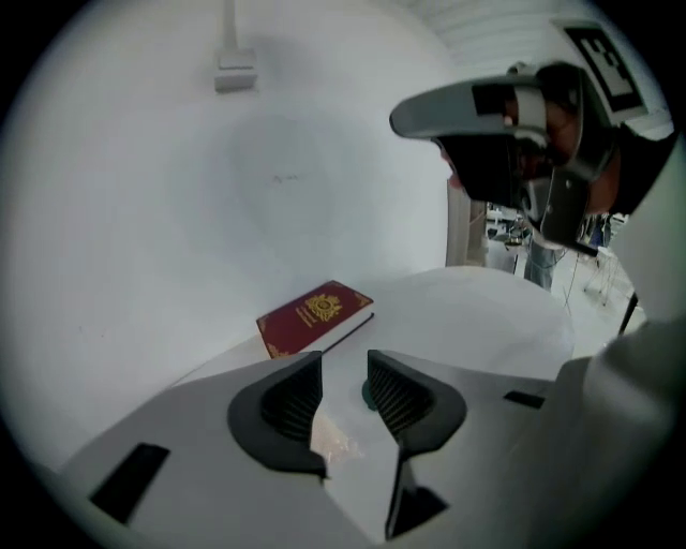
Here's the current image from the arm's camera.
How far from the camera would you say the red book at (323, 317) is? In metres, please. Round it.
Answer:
About 0.31 m.
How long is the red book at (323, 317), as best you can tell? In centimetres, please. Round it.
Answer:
Best guess, 22 cm.
